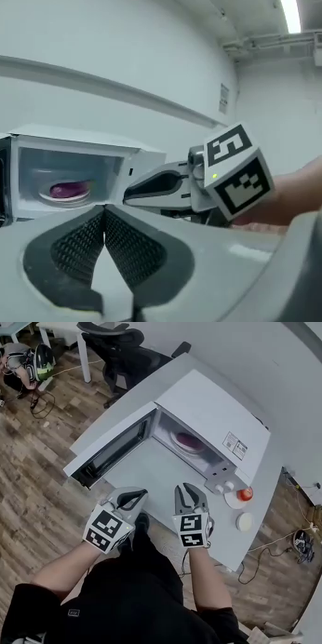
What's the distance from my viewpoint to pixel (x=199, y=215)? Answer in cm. 21.2
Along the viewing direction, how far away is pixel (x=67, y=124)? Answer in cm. 111.9
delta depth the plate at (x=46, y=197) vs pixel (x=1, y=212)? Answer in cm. 12.7
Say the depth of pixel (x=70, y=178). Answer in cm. 50.5
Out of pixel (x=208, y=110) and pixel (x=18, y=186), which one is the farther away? pixel (x=208, y=110)
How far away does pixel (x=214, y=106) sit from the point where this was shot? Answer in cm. 261.0
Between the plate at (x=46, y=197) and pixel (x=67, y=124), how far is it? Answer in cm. 110.1
